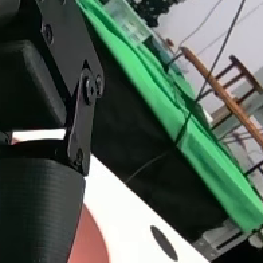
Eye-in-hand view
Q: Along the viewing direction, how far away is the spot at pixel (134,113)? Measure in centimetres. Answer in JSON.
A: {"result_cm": 108}
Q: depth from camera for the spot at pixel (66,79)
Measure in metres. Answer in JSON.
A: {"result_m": 0.13}
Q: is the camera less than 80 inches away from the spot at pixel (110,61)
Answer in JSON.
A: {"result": true}
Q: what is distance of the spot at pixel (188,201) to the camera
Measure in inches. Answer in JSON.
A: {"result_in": 48}
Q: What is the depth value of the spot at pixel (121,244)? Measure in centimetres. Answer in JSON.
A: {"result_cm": 59}
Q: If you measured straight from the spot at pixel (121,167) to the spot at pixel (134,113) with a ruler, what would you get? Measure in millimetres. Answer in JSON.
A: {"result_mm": 123}
